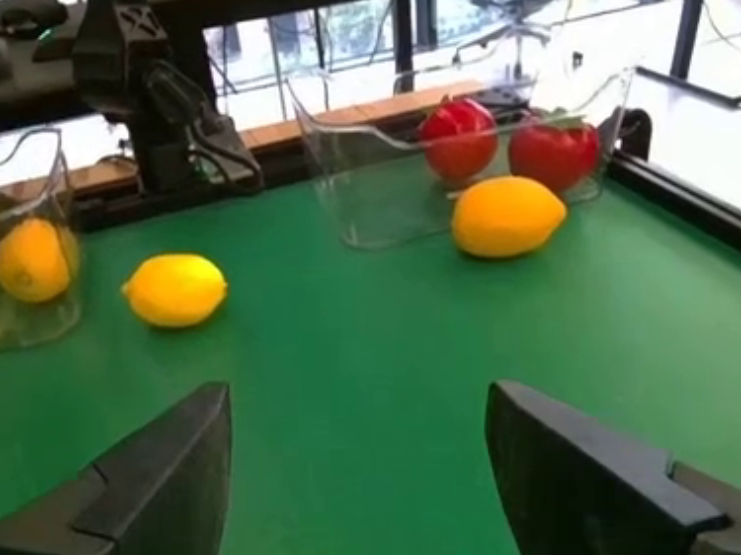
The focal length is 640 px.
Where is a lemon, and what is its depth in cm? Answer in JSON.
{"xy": [176, 287], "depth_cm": 43.0}
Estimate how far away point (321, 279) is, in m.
0.483
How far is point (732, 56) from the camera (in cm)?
326.8
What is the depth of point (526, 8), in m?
3.353
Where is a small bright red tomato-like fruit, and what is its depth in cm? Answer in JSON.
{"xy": [459, 137], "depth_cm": 48.7}
